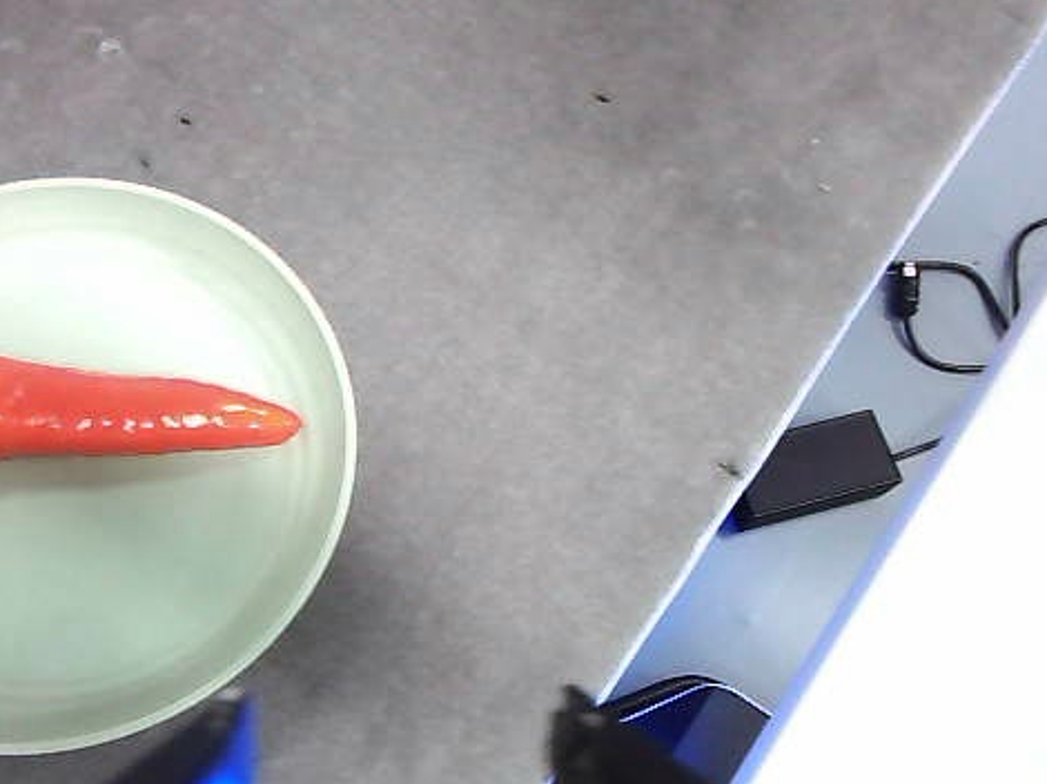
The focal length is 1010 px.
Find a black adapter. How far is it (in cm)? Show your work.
Position in the image: (836, 462)
Edges: (799, 428), (821, 510)
Apparent size = sqrt((821 - 799)^2 + (510 - 428)^2) = 85 px
Physical size: about 9.3 cm
Depth = focal length * physical size / apparent size = 1010 * 9.3 / 85 = 110.5 cm
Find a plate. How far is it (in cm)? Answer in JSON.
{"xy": [38, 604], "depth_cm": 34.1}
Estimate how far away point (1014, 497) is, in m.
0.36
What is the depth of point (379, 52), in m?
0.41
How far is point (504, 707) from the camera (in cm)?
33.0
